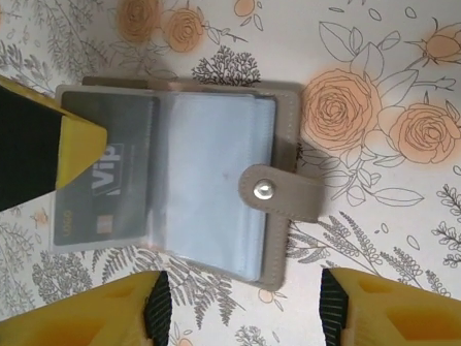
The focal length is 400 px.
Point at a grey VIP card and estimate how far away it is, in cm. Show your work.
Position in the image: (101, 206)
Edge pixels: (99, 240), (109, 89)
Size in the image = √((109 − 99)² + (240 − 89)²) = 151 px
Physical size ≈ 8.6 cm
Depth = focal length × physical size ÷ size in the image = 400 × 8.6 ÷ 151 = 22.8 cm
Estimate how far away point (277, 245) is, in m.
0.209
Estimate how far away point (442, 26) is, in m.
0.173
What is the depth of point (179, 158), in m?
0.228
